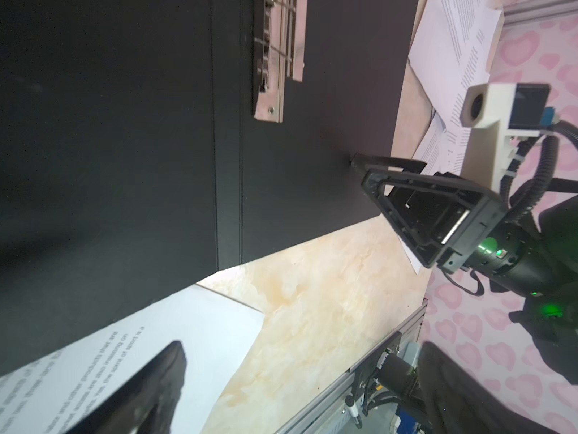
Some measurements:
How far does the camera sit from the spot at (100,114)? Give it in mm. roughly 117 mm
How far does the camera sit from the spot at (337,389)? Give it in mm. roughly 402 mm
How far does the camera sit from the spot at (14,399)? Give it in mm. roughly 124 mm
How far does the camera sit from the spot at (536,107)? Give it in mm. roughly 170 mm
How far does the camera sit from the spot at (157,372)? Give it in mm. roughly 80 mm
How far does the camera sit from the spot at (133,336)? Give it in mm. roughly 155 mm
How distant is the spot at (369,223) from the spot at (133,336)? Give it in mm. roughly 282 mm
